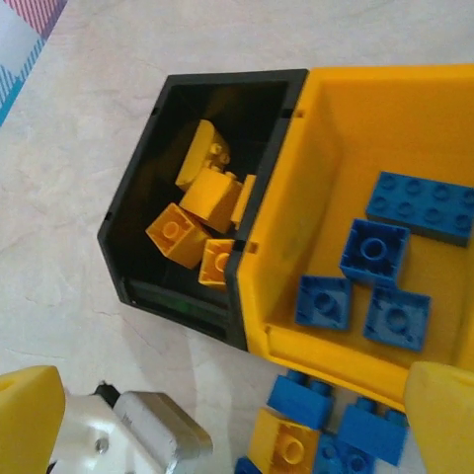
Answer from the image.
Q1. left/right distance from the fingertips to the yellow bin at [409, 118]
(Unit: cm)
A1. Right by 11.0 centimetres

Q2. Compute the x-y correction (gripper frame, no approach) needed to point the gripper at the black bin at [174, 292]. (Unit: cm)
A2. Left by 3.9 centimetres / down by 8.2 centimetres

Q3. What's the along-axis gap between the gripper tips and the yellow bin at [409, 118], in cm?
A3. 17.8 centimetres

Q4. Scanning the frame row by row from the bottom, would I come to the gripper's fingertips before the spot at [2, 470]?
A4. No

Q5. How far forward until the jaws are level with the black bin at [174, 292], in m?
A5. 0.159 metres

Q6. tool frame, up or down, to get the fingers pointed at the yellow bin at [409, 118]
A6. Up

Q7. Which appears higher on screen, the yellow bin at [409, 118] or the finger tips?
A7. The yellow bin at [409, 118]

